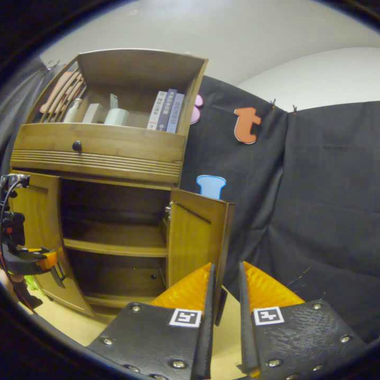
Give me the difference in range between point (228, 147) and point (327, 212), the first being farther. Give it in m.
The camera's distance to point (228, 147) is greater than its distance to point (327, 212) by 0.275 m.
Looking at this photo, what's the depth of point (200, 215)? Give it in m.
The z-distance from the camera to point (200, 215) is 0.216 m.
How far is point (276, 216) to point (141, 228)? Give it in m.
A straight line from point (276, 216) to point (141, 228) would be 0.666 m long.
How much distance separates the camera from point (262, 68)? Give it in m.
Point (262, 68) is at a depth of 1.622 m.
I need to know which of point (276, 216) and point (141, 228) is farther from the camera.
Of point (276, 216) and point (141, 228), the more remote from the camera is point (276, 216).
